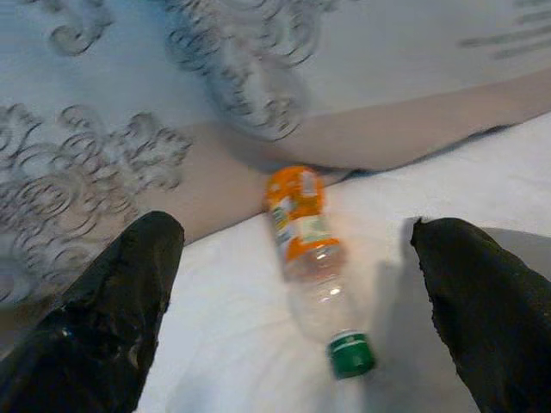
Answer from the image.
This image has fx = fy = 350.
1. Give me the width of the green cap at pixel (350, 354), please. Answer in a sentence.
The green cap at pixel (350, 354) measures 0.030 m across.
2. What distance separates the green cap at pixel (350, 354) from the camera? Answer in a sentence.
The green cap at pixel (350, 354) has a depth from the camera of 0.238 m.
